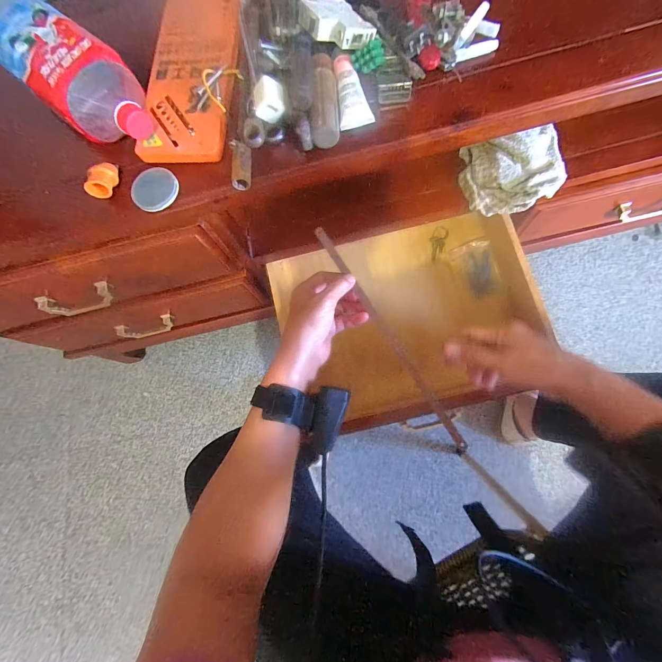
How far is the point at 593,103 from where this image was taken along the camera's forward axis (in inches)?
14.22

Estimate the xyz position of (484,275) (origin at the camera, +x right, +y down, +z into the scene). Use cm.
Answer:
(29.6, -10.7, 63.0)

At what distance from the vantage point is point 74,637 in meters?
0.744

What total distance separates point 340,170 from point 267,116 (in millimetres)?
105

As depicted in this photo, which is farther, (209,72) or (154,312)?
(154,312)

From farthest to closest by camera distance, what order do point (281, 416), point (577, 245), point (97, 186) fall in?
point (577, 245), point (97, 186), point (281, 416)

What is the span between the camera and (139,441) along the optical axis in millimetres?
855

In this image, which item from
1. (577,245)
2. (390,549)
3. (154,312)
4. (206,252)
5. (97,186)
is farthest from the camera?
(577,245)

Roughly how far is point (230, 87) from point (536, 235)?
0.608m

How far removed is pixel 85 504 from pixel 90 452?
12.5cm

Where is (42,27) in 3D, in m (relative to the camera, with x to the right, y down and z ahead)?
(-0.318, -0.334, 0.360)

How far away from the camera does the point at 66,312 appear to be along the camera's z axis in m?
0.508

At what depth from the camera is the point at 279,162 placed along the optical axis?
0.396 meters

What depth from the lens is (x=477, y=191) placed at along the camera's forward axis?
0.522 meters

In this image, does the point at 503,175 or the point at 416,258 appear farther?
the point at 416,258

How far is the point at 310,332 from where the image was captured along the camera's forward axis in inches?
13.75

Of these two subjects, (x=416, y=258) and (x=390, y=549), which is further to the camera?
(x=390, y=549)

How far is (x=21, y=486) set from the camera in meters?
0.844

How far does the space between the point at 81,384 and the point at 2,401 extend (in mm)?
229

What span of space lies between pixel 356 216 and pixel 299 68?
25.2cm

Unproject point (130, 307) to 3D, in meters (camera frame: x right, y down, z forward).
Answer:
(-0.359, -0.042, 0.586)

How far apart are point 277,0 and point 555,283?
2.737 feet

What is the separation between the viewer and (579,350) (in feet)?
2.630
